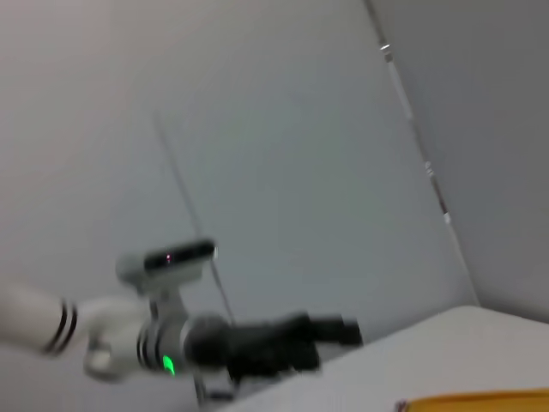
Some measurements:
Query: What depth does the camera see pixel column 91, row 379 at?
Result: It's roughly 77.7cm from the lens.
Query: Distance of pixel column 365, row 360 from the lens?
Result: It's roughly 77.8cm from the lens.
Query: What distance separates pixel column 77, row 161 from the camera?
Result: The depth is 80.3cm.
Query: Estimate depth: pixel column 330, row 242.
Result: It's about 87.4cm away.
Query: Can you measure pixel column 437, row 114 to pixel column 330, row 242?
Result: They're about 26.5cm apart.
